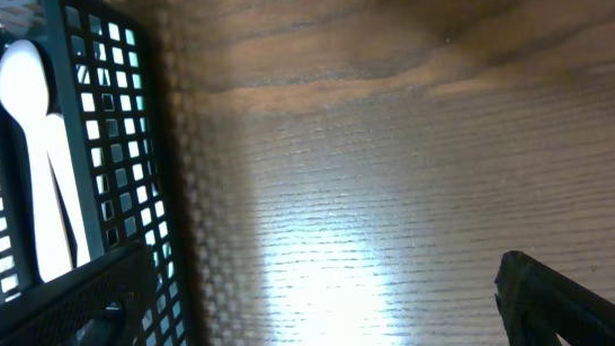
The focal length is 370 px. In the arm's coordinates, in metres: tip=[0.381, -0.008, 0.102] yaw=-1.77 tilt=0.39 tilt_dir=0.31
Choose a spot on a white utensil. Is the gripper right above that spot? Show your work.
White utensil: at (23, 88)
Where the gripper would land: (364, 185)
Gap right in the picture ~ -0.211 m
Gap up in the picture ~ 0.055 m
Picture right, in the arm's axes = (cos(yaw), sin(yaw)) = (cos(-1.77), sin(-1.77)) = (-0.198, -0.980)
Picture up, in the arm's axes = (-sin(yaw), cos(yaw)) = (0.980, -0.198)
Move = gap right * picture right + gap up * picture up = -0.211 * (-0.198, -0.980) + 0.055 * (0.980, -0.198) = (0.096, 0.196) m
Goal = tip + move = (0.381, -0.008) + (0.096, 0.196) = (0.477, 0.188) m
Length of the move = sqrt(0.096**2 + 0.196**2) = 0.218 m
Lined up (within 0.02 m)? 0.218 >= 0.02, so no
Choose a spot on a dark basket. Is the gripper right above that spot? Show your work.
Dark basket: at (27, 3)
Where the gripper would land: (364, 185)
Gap right in the picture ~ -0.174 m
Gap up in the picture ~ 0.098 m
Picture right, in the arm's axes = (cos(yaw), sin(yaw)) = (cos(-1.77), sin(-1.77)) = (-0.198, -0.980)
Picture up, in the arm's axes = (-sin(yaw), cos(yaw)) = (0.980, -0.198)
Move = gap right * picture right + gap up * picture up = -0.174 * (-0.198, -0.980) + 0.098 * (0.980, -0.198) = (0.130, 0.151) m
Goal = tip + move = (0.381, -0.008) + (0.130, 0.151) = (0.511, 0.143) m
Length of the move = sqrt(0.130**2 + 0.151**2) = 0.199 m
Lined up (within 0.02 m)? 0.199 >= 0.02, so no
